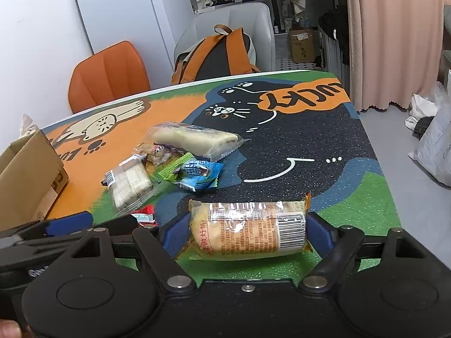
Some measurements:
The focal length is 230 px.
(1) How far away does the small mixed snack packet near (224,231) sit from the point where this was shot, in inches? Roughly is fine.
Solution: I'd estimate 5 in.
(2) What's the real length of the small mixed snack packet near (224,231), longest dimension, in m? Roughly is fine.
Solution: Somewhere around 0.07 m.
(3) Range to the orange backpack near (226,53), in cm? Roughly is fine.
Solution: About 74 cm.
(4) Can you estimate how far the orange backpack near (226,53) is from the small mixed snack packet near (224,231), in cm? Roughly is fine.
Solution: Estimated: 74 cm.
